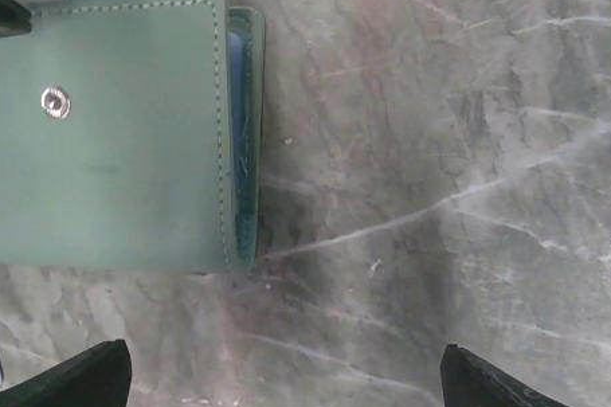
[INFO] the sage-green card holder at <73, 157> L/R of the fingertips: Left
[INFO] the sage-green card holder at <73, 157> ahead of fingertips along the tool axis: 0.052 m
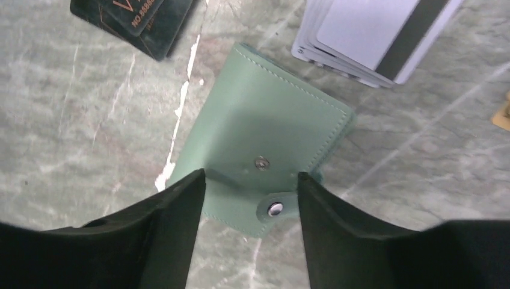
[INFO] the sage-green card holder at <271, 126> L/R of the fingertips: Right
[INFO] the black card at <133, 12> ahead of fingertips along the tool axis: 0.056 m
